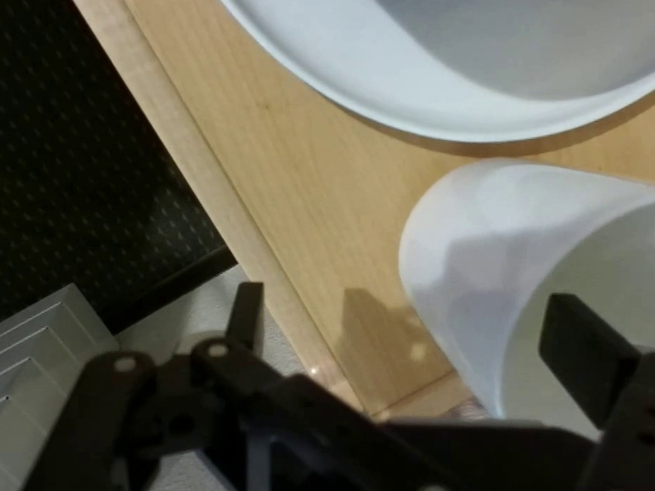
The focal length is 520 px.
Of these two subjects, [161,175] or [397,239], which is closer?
[397,239]

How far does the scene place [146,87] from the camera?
21.0 cm

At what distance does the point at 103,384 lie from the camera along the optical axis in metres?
0.098

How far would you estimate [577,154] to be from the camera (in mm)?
236

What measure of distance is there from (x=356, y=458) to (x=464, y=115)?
0.169 metres

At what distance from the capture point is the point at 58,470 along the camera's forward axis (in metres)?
0.078

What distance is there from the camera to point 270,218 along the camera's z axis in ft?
0.717

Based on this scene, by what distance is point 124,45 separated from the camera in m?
0.202

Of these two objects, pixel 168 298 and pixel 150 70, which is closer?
pixel 150 70

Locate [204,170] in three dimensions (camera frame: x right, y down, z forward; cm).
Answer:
(-5.3, -3.2, 22.2)

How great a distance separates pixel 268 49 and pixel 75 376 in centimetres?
57.8

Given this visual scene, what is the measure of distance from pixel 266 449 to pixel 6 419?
1.622ft

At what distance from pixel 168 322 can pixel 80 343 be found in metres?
0.147

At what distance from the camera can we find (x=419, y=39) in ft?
0.652

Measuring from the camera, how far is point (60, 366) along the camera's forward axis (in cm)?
60.8

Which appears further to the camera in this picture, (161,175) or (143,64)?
(161,175)

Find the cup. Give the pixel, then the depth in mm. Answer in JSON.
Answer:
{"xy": [477, 230], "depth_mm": 178}

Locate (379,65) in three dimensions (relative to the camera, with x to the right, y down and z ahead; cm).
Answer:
(2.0, -6.9, 19.9)
